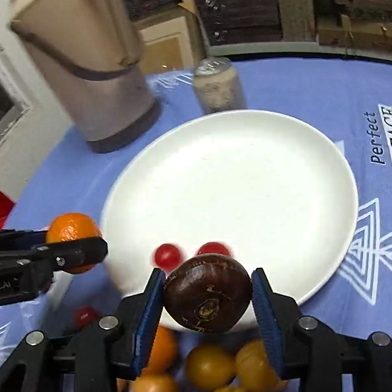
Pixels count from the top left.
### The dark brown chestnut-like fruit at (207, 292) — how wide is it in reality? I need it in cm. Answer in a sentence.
To grasp the dark brown chestnut-like fruit at (207, 292), the gripper must open about 4.0 cm.

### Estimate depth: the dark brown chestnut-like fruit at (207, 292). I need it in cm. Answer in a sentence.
Relative to the camera, the dark brown chestnut-like fruit at (207, 292) sits at a depth of 10.3 cm.

